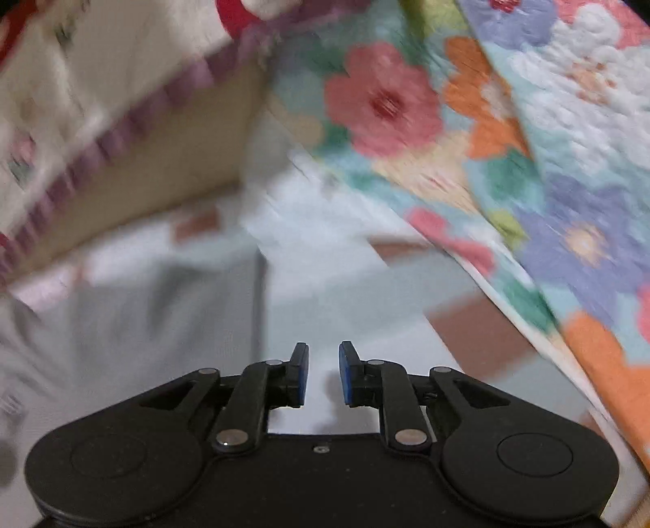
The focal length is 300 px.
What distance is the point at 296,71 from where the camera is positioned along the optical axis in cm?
28.9

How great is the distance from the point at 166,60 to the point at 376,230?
1.002 feet

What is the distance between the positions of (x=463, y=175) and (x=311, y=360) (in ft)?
0.765

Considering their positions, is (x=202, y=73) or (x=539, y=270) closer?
(x=539, y=270)

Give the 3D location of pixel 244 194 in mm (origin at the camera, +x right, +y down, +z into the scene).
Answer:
(-97, -122, 376)

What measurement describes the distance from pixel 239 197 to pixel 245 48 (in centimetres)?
19.1

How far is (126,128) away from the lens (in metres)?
0.274

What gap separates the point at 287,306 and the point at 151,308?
0.132 m

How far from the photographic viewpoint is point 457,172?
0.905 feet

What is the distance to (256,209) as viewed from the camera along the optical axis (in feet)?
1.122

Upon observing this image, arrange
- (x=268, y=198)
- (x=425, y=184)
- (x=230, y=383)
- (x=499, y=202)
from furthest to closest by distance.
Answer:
(x=268, y=198)
(x=425, y=184)
(x=499, y=202)
(x=230, y=383)

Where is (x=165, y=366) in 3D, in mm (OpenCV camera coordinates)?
(-118, 61, 209)

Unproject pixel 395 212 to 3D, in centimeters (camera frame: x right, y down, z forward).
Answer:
(7.6, -7.6, 29.1)

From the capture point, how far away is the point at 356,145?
0.344 meters

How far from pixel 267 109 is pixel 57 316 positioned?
35.9cm

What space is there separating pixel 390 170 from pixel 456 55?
161 millimetres

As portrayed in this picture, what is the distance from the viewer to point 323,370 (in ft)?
0.644

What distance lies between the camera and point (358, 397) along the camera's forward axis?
0.316 feet

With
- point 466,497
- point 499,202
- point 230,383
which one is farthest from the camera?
point 499,202

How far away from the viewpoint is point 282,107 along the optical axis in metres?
0.325

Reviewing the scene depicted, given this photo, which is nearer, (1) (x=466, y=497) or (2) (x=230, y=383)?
(1) (x=466, y=497)

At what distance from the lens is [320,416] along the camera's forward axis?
0.175 metres

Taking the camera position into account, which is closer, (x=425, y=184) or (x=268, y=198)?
(x=425, y=184)
